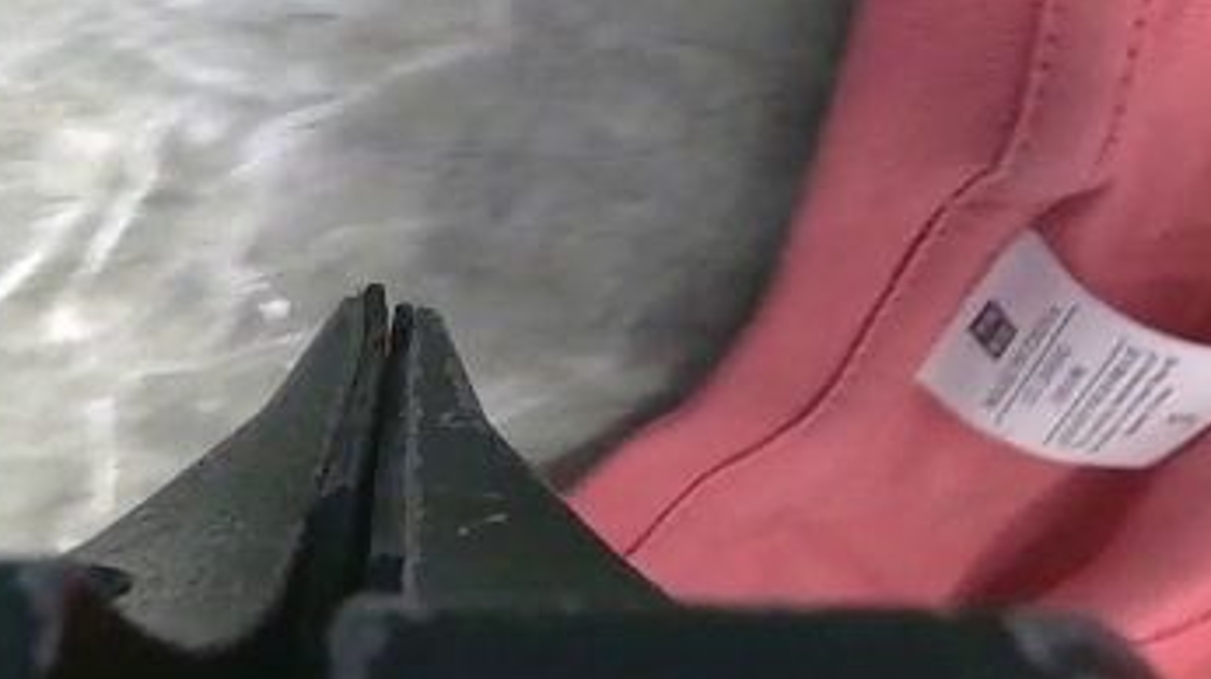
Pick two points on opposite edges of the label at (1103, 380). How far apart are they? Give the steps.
True span ~ 3.0 cm
Edges: (965, 311), (1203, 430)
Span in the image = sqrt((1203 - 965)**2 + (430 - 311)**2) = 266 px
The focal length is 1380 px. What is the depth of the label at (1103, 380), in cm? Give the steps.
Depth = focal length * true span / span in the image = 1380 * 3.0 / 266 = 15.6 cm
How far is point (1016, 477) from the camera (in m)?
0.174
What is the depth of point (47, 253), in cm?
16.8
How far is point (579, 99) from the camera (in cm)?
15.6
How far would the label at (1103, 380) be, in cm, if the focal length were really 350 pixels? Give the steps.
Depth = focal length * true span / span in the image = 350 * 3.0 / 266 = 3.9 cm
